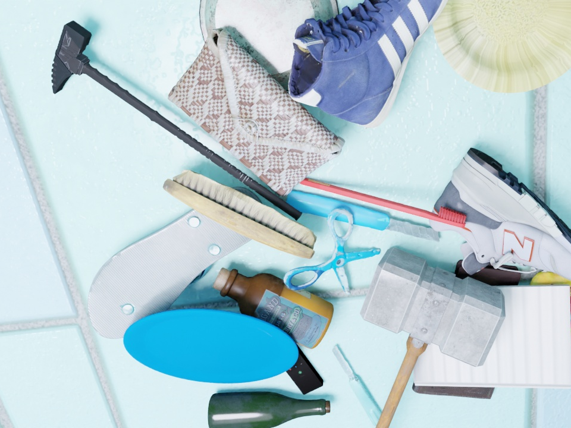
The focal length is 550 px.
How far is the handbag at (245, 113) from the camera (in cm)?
61.6
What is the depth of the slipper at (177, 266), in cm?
70.9
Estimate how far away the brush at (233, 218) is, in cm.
65.5
